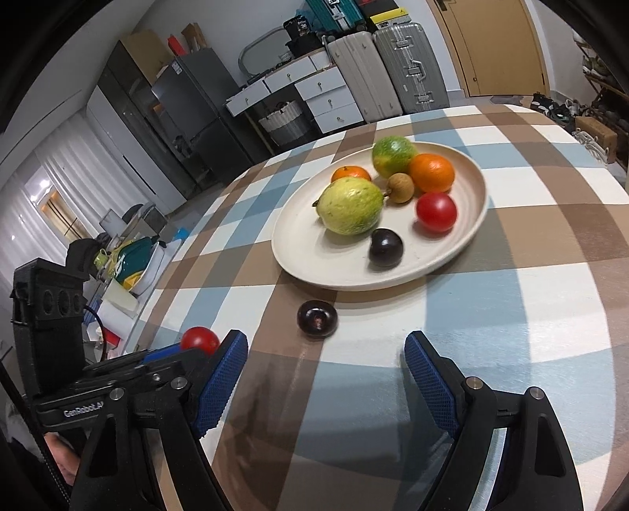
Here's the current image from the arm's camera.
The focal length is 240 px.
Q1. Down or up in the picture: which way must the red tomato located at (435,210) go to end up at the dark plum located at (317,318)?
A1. Down.

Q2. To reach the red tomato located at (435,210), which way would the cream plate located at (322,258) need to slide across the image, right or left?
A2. Right.

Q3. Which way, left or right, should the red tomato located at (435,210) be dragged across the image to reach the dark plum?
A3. Left.

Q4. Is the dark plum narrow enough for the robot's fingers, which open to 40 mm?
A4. Yes.

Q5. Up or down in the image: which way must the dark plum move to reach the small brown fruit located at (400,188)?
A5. Up.

